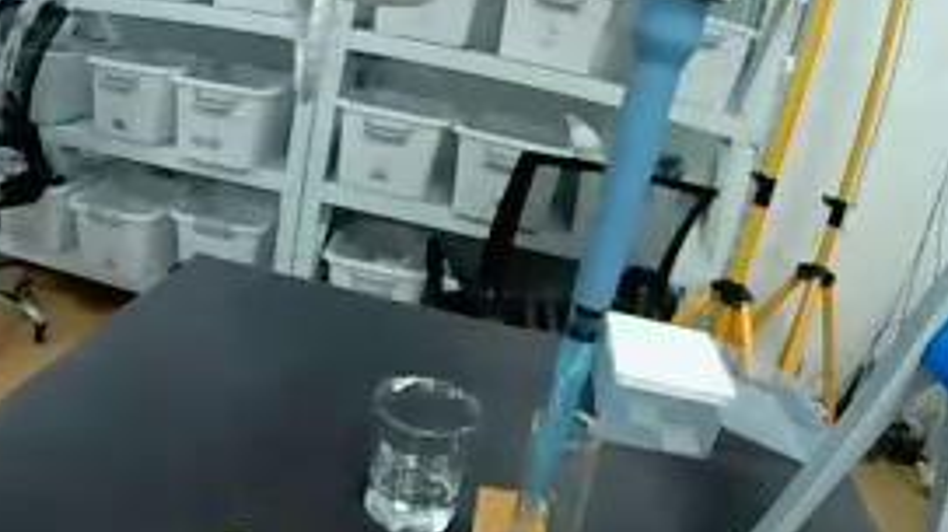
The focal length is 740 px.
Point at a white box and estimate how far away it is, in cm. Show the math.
Location: (554, 15)
Edge pixels: (505, 9), (603, 34)
Size in pixels = √((603 - 505)² + (34 - 9)²) = 101 px
True size ≈ 25.2 cm
Depth = focal length × true size / size in pixels = 740 × 25.2 / 101 = 184.6 cm
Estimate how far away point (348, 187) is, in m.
1.932
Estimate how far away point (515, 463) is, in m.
0.554
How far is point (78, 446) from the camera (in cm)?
42.7
